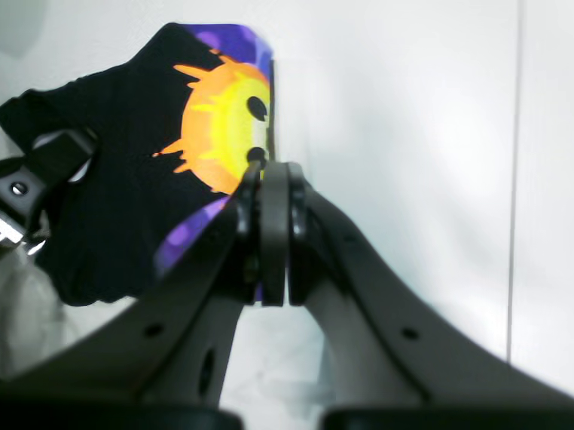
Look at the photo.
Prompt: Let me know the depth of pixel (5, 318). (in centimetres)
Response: 37 cm.

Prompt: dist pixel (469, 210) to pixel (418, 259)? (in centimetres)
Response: 4 cm.

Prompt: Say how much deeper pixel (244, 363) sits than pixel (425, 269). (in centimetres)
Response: 4 cm.

